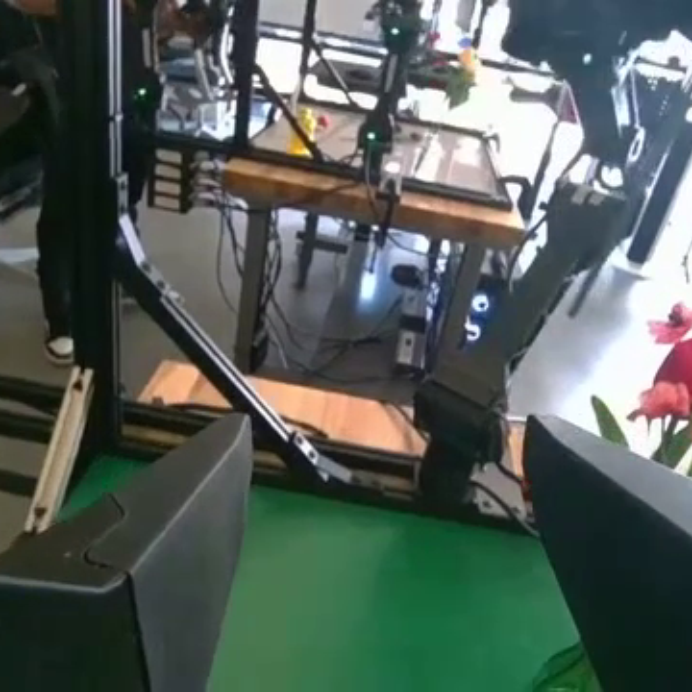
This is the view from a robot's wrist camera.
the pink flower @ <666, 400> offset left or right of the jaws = right: 13.8 centimetres
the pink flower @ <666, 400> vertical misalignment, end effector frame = down: 7.2 centimetres
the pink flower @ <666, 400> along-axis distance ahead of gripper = 16.4 centimetres
